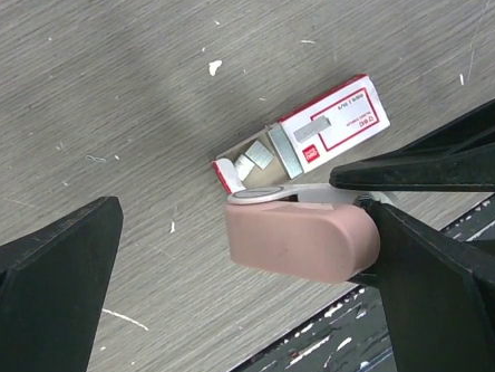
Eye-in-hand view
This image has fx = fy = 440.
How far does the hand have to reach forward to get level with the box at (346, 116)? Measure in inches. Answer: 4.9
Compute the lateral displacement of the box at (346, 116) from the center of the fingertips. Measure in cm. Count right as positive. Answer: +6.6
